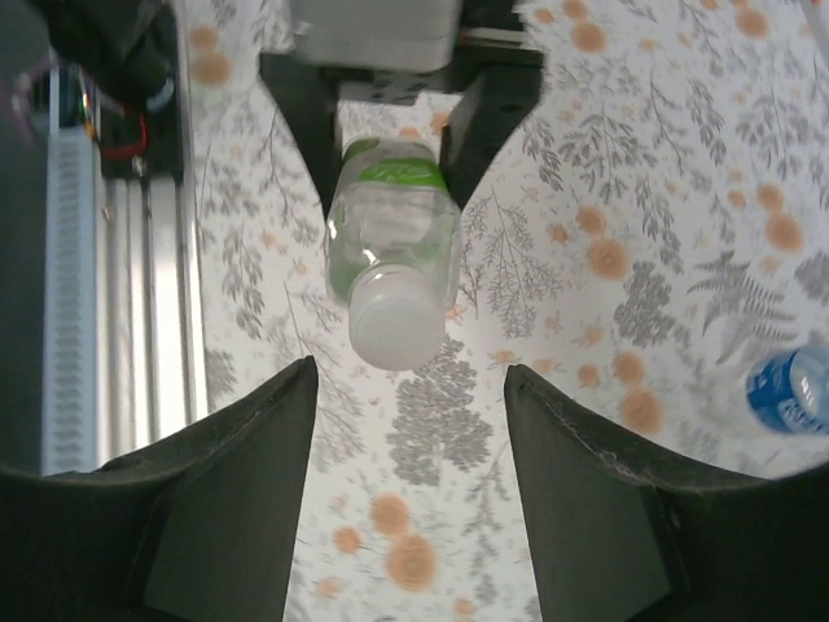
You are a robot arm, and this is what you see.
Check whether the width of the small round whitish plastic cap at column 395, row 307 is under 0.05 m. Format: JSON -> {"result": true}
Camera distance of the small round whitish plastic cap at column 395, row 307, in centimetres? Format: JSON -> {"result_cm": 16.5}
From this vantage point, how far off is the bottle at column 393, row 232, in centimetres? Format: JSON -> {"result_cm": 19.4}
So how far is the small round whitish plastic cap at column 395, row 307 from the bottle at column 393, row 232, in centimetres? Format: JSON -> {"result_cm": 4.0}
